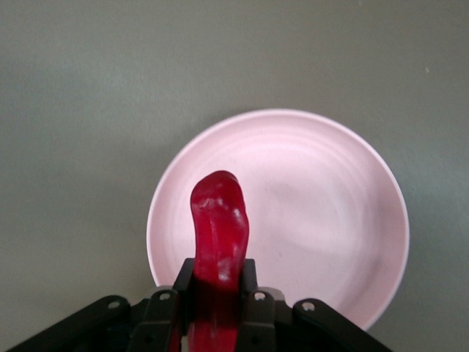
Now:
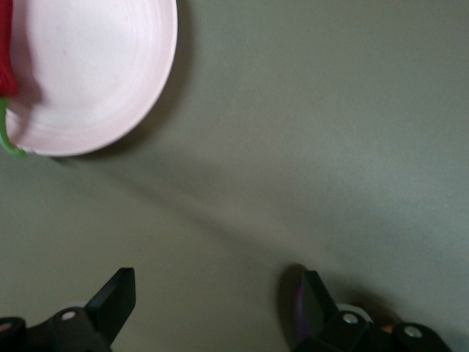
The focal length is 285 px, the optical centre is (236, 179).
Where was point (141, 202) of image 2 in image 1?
out of view
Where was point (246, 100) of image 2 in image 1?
[455, 257]
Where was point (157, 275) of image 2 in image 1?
out of view
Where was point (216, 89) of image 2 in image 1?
[424, 253]
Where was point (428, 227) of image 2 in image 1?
out of view
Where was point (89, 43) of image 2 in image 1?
[302, 242]
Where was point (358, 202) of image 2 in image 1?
out of view
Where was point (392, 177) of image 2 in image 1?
out of view
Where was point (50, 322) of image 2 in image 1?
on the gripper
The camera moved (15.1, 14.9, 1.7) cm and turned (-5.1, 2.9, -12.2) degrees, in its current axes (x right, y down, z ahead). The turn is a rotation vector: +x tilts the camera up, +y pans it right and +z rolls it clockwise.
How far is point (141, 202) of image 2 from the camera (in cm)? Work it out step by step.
Same point in image 1: out of view, so can't triangulate
Depth ≈ 26.0 cm
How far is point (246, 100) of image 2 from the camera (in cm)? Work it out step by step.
Same point in image 1: (455, 257)
Lens distortion: small
Without the rotation = (455, 257) rotated by (5.1, -2.9, 12.2) degrees = (411, 268)
Parallax in y = 268 - 100 = 168 px
Pixels from centre = 268 - 179 = 89 px
Depth = (focal length * move down - pixels from centre * move ahead) / parallax = (285 * 14.9 - 89 * 1.7) / 168 = (4246.5 - 151.3) / 168 = 4095.2 / 168 = 24.4 cm
